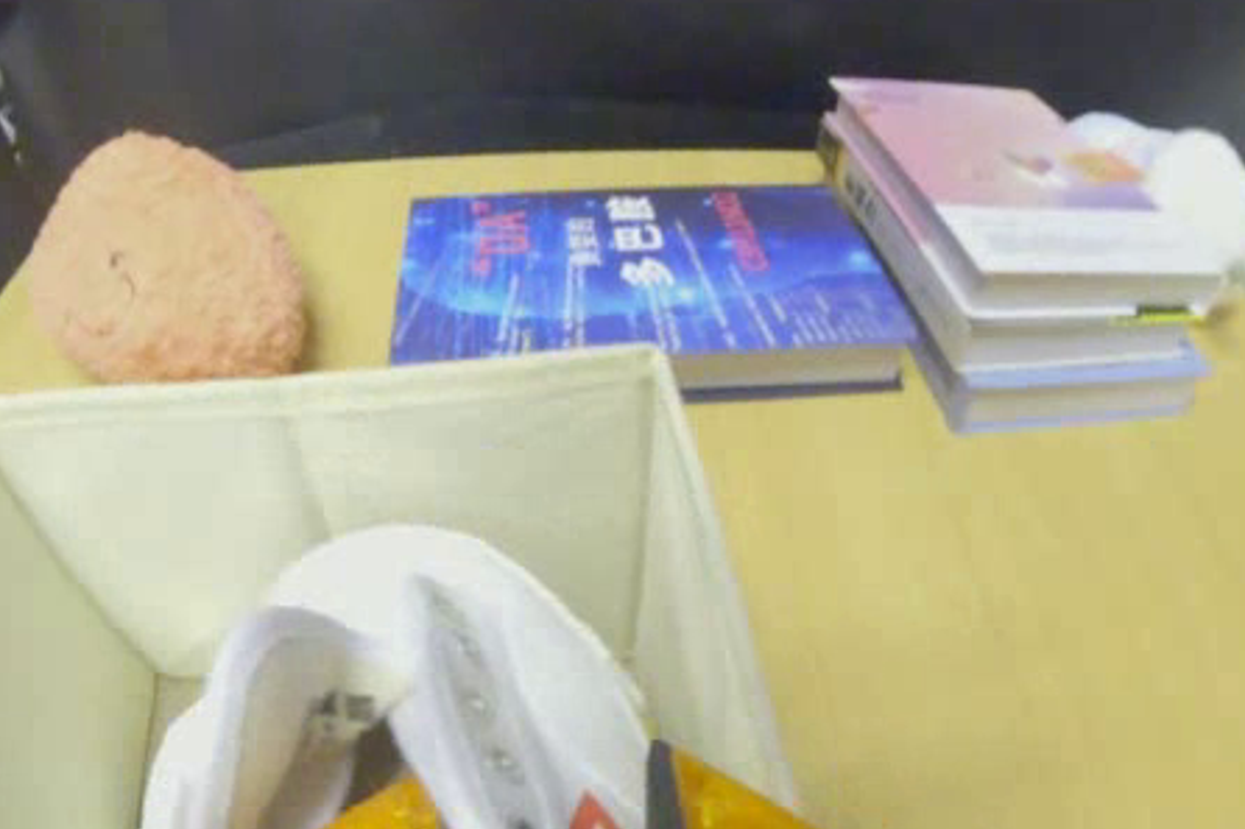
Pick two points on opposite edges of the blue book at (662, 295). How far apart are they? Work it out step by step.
True span ≈ 26.0 cm
Edge pixels: (398, 303), (895, 288)
Span in the image = √((895 − 398)² + (303 − 288)²) = 497 px
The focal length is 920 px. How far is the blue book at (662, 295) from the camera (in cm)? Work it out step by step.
Depth = focal length × true span / span in the image = 920 × 26.0 / 497 = 48.1 cm
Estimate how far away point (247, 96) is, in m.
0.68
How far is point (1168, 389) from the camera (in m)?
0.44
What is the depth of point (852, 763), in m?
0.30
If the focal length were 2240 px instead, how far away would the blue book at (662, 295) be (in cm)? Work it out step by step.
Depth = focal length × true span / span in the image = 2240 × 26.0 / 497 = 117.2 cm
